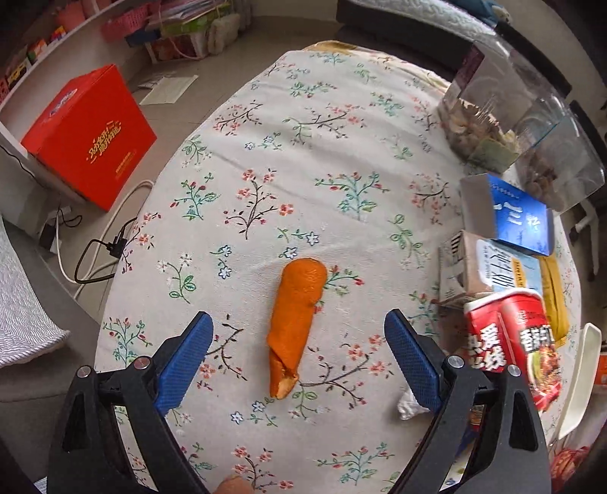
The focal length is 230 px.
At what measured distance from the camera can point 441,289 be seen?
0.151m

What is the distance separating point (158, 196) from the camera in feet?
0.566

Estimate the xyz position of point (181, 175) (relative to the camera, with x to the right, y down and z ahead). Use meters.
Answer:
(-0.102, -0.066, 0.179)

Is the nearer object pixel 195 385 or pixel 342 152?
pixel 195 385

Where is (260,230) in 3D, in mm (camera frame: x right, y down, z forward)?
(-27, -15, 166)

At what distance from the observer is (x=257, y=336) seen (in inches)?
5.69

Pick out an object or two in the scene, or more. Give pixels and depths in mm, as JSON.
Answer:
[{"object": "orange peel", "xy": [296, 323], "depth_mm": 130}]

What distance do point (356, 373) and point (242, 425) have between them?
0.285ft

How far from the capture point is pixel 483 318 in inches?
4.06

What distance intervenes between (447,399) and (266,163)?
192mm

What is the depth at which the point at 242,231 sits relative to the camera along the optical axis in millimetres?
165

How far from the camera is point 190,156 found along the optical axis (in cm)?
18.6

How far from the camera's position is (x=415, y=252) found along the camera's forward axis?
0.163 metres

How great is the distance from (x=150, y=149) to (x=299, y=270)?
630 millimetres

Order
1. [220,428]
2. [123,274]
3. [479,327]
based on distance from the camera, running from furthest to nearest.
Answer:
1. [123,274]
2. [220,428]
3. [479,327]

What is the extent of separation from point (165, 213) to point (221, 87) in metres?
0.664

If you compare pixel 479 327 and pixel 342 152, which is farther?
pixel 342 152

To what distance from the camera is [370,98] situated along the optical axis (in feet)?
0.682
